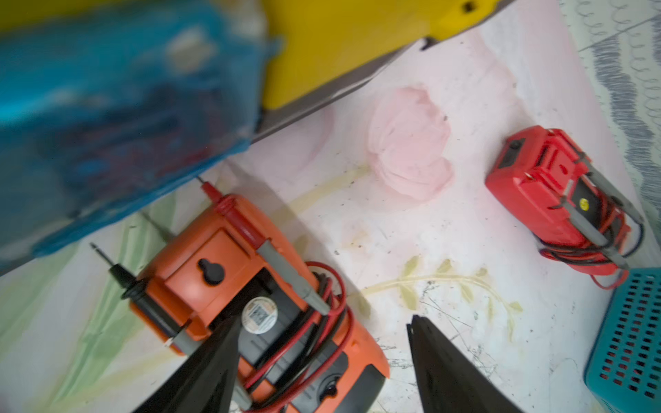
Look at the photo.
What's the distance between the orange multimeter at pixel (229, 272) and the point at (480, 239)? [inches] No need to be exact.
11 inches.

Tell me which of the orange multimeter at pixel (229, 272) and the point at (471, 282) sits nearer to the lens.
The orange multimeter at pixel (229, 272).

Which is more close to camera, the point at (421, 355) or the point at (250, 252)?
The point at (421, 355).

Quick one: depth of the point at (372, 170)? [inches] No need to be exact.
9 inches.

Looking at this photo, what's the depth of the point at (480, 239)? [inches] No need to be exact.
10 inches.

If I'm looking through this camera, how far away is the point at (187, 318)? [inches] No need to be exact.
5 inches.

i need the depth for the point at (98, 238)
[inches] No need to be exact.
6 inches.

